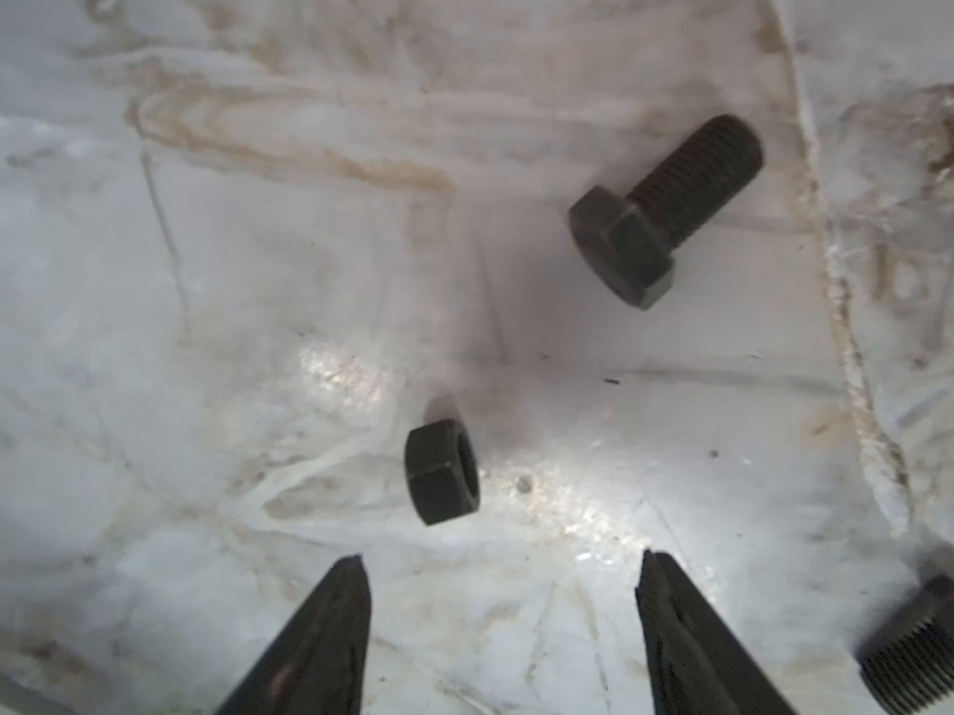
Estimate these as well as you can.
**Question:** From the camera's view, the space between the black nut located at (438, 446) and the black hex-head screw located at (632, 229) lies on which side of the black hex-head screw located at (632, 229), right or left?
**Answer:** Left

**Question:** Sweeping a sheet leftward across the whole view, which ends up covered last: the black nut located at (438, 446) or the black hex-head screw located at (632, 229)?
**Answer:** The black nut

